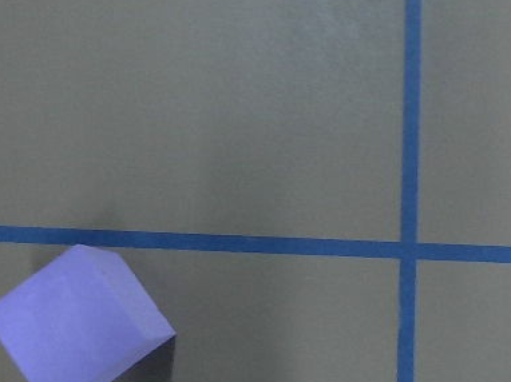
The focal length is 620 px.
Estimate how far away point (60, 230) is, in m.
0.373
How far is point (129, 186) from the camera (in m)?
0.374
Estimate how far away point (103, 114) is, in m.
0.376
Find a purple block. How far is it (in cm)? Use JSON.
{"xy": [80, 319], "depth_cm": 30.6}
